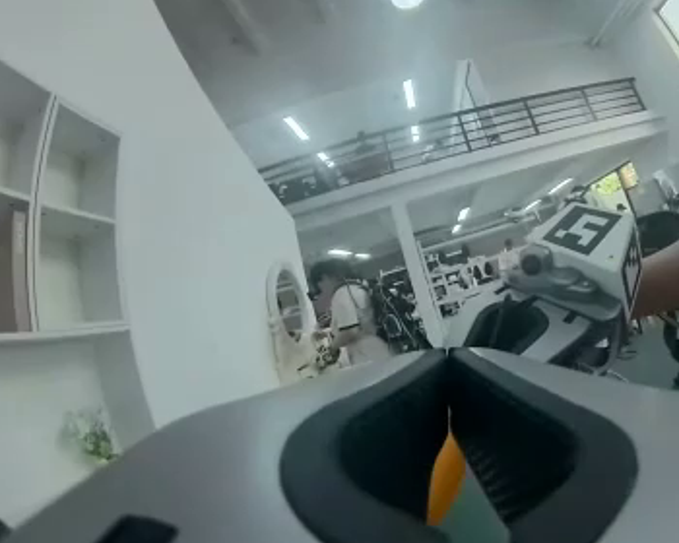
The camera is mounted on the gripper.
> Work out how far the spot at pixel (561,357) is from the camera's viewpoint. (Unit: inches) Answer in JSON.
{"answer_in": 6.1}
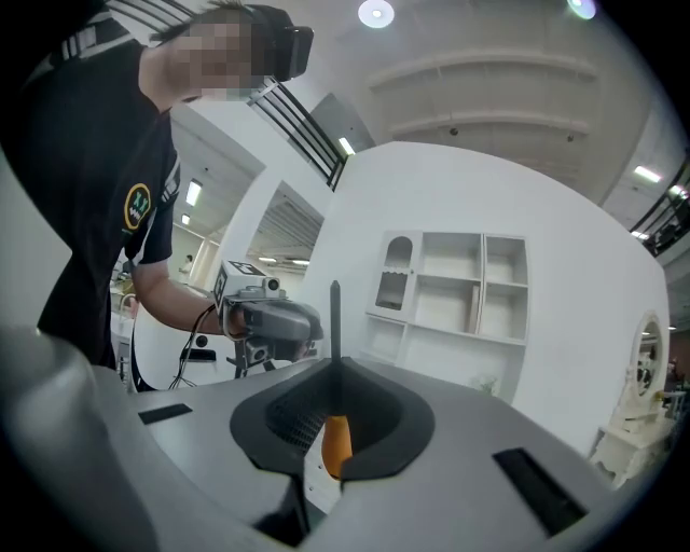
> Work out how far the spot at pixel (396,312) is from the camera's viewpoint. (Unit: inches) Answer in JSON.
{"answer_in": 39.9}
